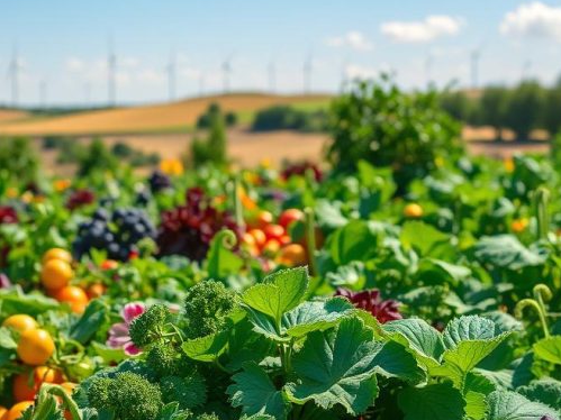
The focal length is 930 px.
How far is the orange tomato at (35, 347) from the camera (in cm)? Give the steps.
Endpoints: (16, 347), (55, 347)
Actual size ≈ 11.5 cm
Size in the image = 55 - 16 = 39 px
Depth = focal length * actual size / size in the image = 930 * 11.5 / 39 = 274.2 cm
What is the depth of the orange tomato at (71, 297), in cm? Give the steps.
Endpoints: (61, 288), (86, 307)
Actual size ≈ 12.6 cm
Size in the image = sqrt((86 - 61)^2 + (307 - 288)^2) = 31 px
Depth = focal length * actual size / size in the image = 930 * 12.6 / 31 = 378.0 cm
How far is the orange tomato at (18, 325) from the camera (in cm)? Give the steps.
Endpoints: (2, 324), (38, 324)
Actual size ≈ 11.0 cm
Size in the image = 38 - 2 = 36 px
Depth = focal length * actual size / size in the image = 930 * 11.0 / 36 = 284.2 cm
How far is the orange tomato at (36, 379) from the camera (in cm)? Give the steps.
Endpoints: (12, 394), (61, 372)
Actual size ≈ 16.1 cm
Size in the image = sqrt((61 - 12)^2 + (394 - 372)^2) = 54 px
Depth = focal length * actual size / size in the image = 930 * 16.1 / 54 = 277.3 cm
